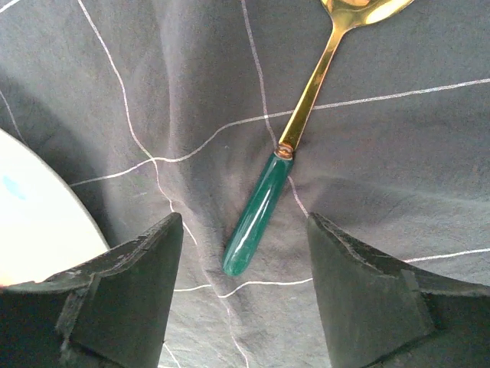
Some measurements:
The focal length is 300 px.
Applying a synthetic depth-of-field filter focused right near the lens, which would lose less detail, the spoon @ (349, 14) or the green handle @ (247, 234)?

the spoon

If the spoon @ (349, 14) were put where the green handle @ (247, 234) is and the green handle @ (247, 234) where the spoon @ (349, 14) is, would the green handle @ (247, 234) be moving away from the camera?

no

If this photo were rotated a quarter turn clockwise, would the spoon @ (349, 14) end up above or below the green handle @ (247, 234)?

below

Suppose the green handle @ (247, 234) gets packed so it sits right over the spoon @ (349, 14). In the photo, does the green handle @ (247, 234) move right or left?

right

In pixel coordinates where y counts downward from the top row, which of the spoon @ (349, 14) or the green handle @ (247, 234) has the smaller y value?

the spoon

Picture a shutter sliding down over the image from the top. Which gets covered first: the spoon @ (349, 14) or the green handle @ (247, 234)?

the spoon

